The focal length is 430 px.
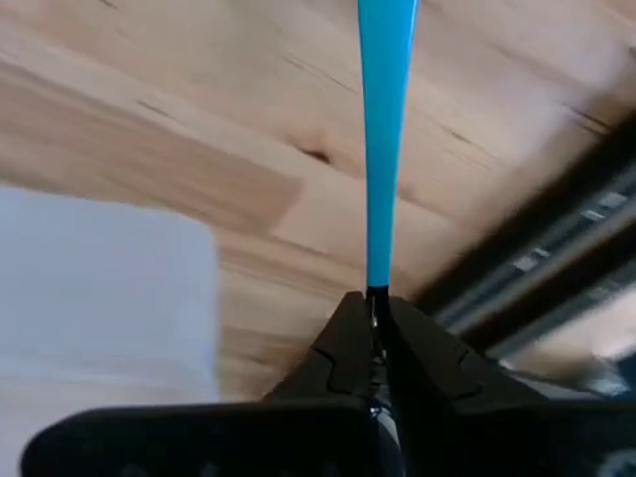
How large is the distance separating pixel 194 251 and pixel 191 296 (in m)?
0.037

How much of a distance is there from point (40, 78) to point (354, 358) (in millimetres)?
132

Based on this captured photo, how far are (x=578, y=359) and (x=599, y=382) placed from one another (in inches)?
1.54

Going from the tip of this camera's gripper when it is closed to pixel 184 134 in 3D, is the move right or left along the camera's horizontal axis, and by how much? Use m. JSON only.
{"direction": "left", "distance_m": 0.064}

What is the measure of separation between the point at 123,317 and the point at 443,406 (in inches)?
8.45

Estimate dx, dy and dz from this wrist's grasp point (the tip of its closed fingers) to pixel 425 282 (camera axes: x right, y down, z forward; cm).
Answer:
(3.9, 0.5, 11.3)

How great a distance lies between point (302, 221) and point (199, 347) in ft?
0.407

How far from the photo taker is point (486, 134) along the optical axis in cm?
15.3

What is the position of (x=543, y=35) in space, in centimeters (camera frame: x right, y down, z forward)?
(6.9, -6.3, 12.7)

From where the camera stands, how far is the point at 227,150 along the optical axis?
158 millimetres

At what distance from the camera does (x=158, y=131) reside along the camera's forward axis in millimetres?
152

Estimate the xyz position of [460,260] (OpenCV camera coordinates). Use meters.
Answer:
(0.070, 0.011, 0.208)

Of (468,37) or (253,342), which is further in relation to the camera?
(253,342)

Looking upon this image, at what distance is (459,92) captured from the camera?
5.56 inches

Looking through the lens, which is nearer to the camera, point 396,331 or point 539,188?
point 396,331

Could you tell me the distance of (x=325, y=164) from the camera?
0.164 m

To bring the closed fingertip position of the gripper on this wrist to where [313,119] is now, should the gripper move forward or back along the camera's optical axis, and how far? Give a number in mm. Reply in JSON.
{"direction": "forward", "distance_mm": 40}

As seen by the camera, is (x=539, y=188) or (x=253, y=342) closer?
(x=539, y=188)

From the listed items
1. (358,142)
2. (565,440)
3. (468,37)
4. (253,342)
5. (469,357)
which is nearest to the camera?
(565,440)

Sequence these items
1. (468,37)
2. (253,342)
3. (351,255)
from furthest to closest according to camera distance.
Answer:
1. (253,342)
2. (351,255)
3. (468,37)

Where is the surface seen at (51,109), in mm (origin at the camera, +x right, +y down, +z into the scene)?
(-87, -42, 144)

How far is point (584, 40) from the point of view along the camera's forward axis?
0.418 feet

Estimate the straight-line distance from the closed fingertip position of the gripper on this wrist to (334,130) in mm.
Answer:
73

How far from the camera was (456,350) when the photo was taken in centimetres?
7.3

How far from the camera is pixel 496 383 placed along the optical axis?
6.2cm

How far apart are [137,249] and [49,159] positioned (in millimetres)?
52

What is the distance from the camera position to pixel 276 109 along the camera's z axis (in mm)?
146
